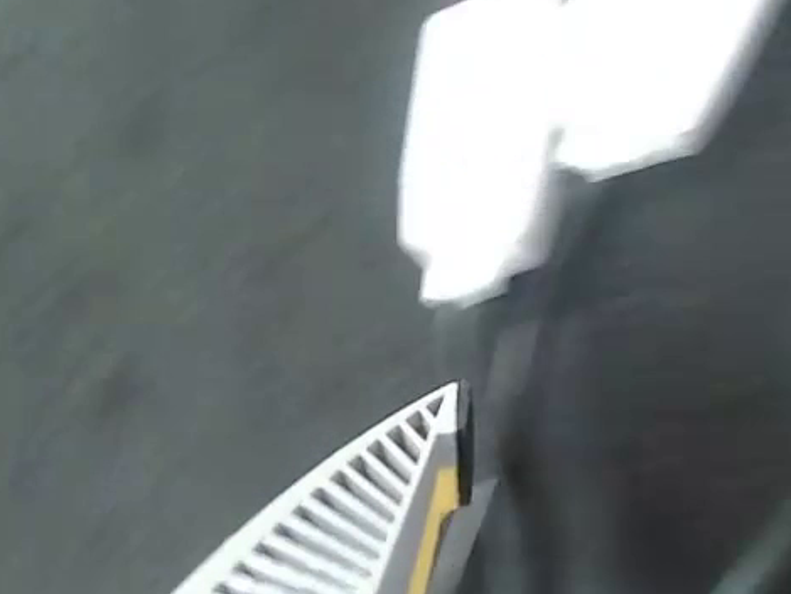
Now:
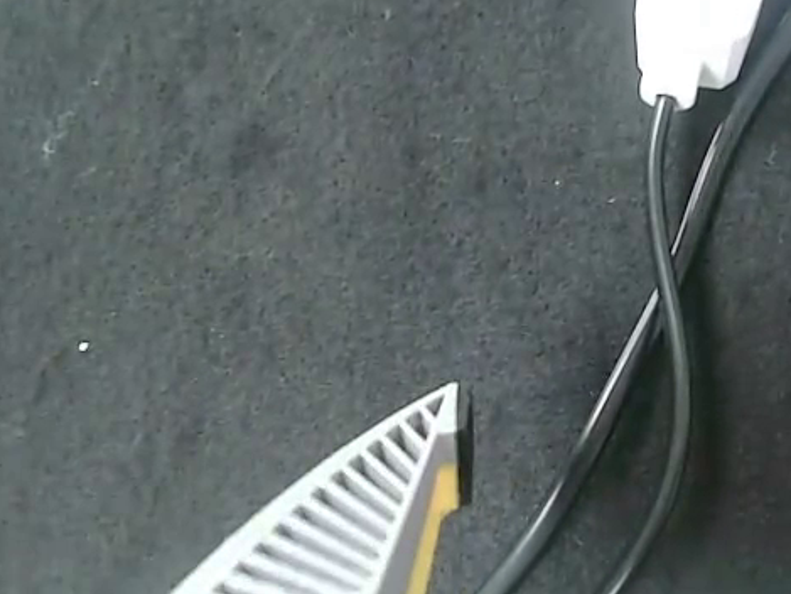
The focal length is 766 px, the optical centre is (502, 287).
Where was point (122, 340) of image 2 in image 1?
[34, 588]
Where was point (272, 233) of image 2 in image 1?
[165, 462]
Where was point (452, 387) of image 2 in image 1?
on the gripper
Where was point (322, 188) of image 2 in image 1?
[208, 411]
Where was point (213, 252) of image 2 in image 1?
[112, 489]
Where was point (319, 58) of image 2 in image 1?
[196, 293]
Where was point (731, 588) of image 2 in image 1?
out of view
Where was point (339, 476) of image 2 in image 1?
on the gripper
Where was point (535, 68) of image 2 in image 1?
[383, 274]
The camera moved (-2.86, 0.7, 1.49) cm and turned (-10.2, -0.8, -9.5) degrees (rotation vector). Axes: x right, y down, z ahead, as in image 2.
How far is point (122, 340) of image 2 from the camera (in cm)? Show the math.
In image 1: (34, 588)
Lens distortion: small
With the camera's turn undone = (34, 588) rotated by (10.2, 0.8, 9.5) degrees = (38, 364)
Disparity in x = 38 - 122 = -84 px
Pixels from centre = 38 - 502 = -464 px
Depth = (focal length × move right - pixels from centre × move ahead) / disparity = (766 × (-2.86) - (-464) × 1.49) / (-84) = (-2190.76 - (-691.36)) / (-84) = -1499.4 / (-84) = 17.9 cm
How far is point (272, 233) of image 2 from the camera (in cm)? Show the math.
In image 1: (165, 462)
Lens distortion: small
With the camera's turn undone = (165, 462) rotated by (10.2, 0.8, 9.5) degrees = (171, 267)
Disparity in x = 171 - 272 = -101 px
Pixels from centre = 171 - 502 = -331 px
Depth = (focal length × move right - pixels from centre × move ahead) / disparity = (766 × (-2.86) - (-331) × 1.49) / (-101) = (-2190.76 - (-493.19)) / (-101) = -1697.57 / (-101) = 16.8 cm
